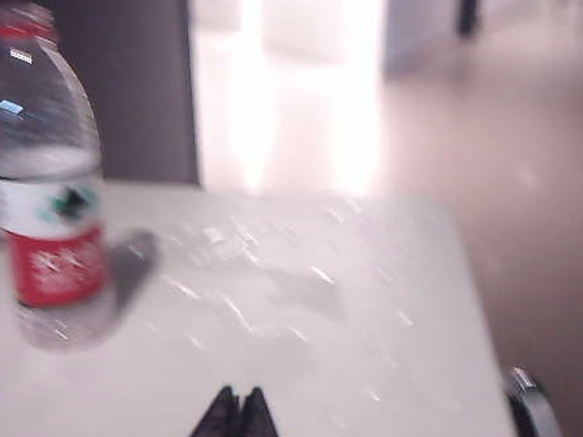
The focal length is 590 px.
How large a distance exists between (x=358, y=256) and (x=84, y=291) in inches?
9.92

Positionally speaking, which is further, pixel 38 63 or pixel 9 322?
pixel 9 322

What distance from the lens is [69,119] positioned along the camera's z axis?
38.2 cm

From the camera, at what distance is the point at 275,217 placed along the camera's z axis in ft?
2.10

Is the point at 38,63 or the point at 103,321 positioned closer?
the point at 38,63

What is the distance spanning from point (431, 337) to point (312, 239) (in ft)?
0.60

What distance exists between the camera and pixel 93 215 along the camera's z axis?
16.16 inches

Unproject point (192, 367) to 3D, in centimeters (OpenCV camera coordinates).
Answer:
(-6.7, 10.0, 41.2)

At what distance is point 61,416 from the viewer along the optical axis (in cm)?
36.9

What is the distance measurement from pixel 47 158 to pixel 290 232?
28.3cm

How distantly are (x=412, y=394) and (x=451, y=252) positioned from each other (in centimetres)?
21.6

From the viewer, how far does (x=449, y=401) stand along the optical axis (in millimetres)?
385

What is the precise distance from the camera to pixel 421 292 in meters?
0.51

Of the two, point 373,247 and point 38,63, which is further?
point 373,247

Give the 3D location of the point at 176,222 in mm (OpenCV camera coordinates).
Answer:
(-121, 4, 627)

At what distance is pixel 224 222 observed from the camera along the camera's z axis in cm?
62.9

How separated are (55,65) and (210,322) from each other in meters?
0.21

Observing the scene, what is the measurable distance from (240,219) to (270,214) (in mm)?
34

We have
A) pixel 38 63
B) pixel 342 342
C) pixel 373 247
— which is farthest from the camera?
pixel 373 247

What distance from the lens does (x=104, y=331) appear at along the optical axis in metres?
0.45

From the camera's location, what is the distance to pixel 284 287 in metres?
0.51

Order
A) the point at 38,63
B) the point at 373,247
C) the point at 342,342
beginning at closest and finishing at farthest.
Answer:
the point at 38,63 < the point at 342,342 < the point at 373,247

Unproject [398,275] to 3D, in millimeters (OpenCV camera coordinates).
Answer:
(96, 51, 532)
